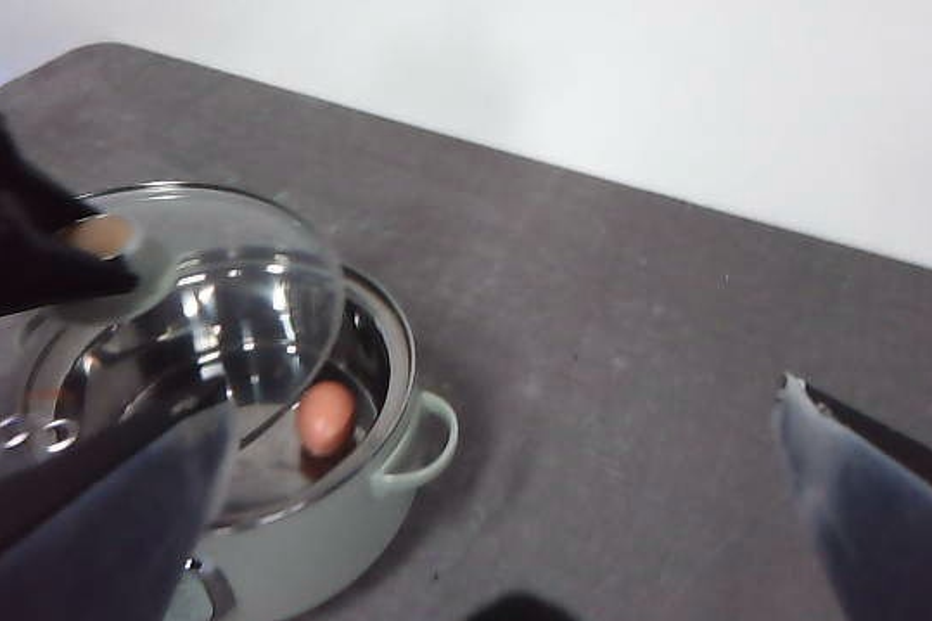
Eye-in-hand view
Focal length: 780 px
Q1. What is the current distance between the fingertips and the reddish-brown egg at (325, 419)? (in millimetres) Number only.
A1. 429

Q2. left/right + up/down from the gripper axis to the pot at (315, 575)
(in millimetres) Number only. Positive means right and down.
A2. [-113, 278]

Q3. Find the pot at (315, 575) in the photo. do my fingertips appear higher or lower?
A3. higher

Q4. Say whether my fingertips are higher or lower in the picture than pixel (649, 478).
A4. higher

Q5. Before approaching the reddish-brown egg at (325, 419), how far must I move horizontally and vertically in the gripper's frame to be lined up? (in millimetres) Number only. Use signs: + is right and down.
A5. [-124, 232]

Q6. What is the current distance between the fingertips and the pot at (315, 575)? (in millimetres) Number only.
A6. 389

